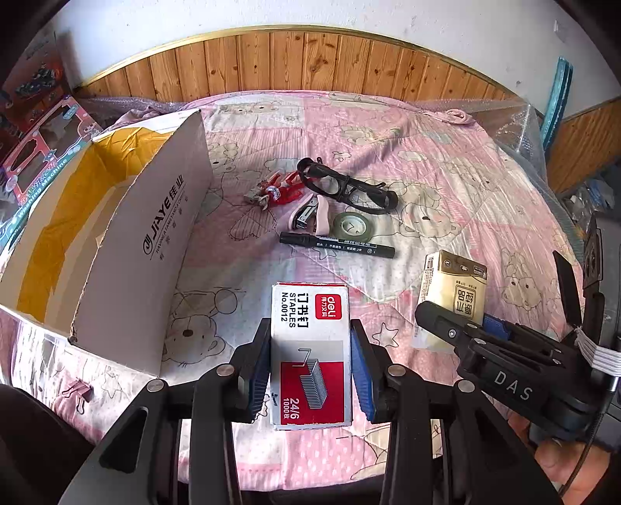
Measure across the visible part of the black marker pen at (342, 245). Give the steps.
Real span ≈ 13.5 cm
Endpoints: (280, 236), (394, 254)
Span in pixels = √((394 - 280)² + (254 - 236)²) = 115 px
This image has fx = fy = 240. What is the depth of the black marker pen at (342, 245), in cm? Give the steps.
Distance from the camera = focal length · real span / span in pixels = 240 · 13.5 / 115 = 28.2 cm
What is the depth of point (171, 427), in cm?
5.4
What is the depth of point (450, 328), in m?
0.12
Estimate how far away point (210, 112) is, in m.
0.50
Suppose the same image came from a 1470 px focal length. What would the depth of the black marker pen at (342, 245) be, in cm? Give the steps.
Distance from the camera = focal length · real span / span in pixels = 1470 · 13.5 / 115 = 172.6 cm
